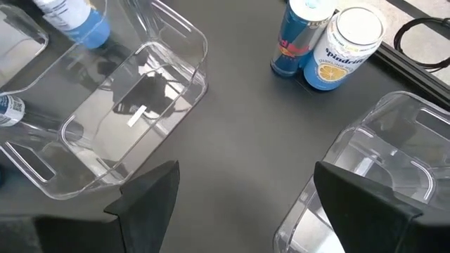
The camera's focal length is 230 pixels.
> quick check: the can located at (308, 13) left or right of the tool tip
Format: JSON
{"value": "right"}
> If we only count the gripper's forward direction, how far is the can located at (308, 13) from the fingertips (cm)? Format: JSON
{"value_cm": 18.5}
